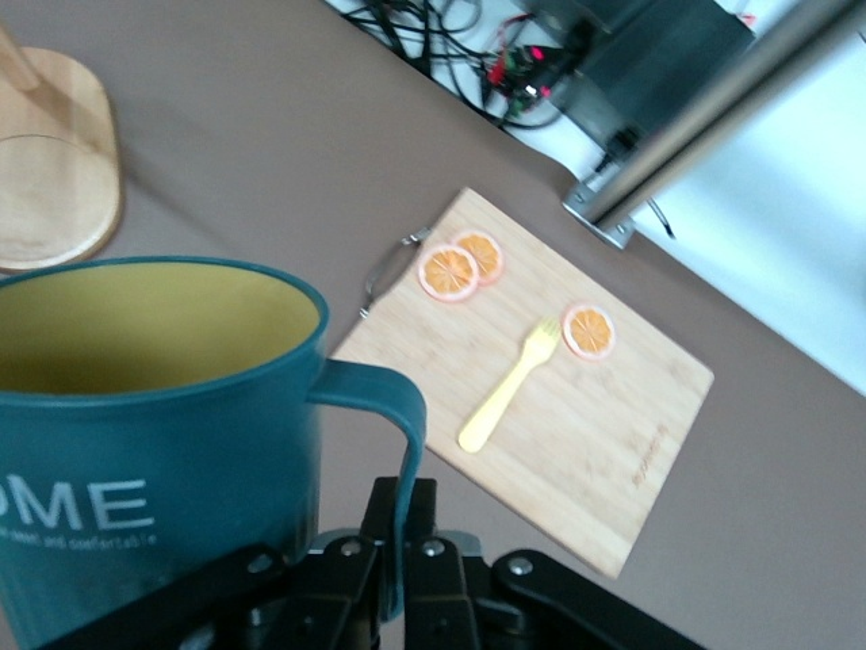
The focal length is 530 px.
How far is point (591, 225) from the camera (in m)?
0.573
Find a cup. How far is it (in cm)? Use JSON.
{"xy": [115, 507], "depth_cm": 9.3}
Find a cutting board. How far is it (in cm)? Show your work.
Pixel: (582, 450)
Endpoints: (398, 280), (665, 479)
Span in the image = sqrt((665 - 398)**2 + (479 - 280)**2) = 333 px
True span ~ 32.5 cm
Distance = focal length * true span / span in the image = 530 * 32.5 / 333 = 51.7 cm
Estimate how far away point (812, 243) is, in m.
0.665
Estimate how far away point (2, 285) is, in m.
0.128
